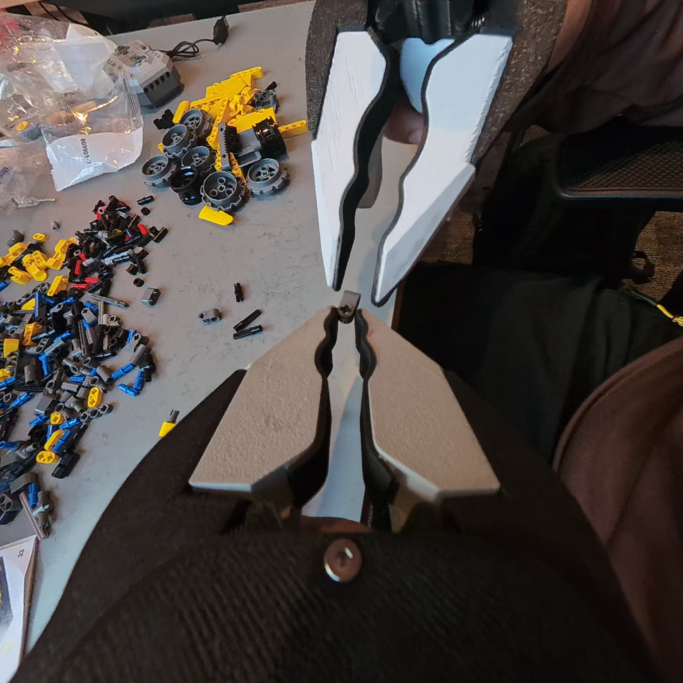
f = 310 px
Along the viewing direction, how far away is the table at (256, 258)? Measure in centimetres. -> The table at (256, 258) sits about 26.6 cm away.
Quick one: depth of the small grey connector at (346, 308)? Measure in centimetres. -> 14.1 cm, roughly.
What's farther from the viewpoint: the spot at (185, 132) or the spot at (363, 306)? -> Probably the spot at (185, 132).
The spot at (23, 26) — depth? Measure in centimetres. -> Looks like 33.6 cm.
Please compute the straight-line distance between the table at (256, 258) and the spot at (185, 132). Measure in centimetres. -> Estimated: 17.0 cm.
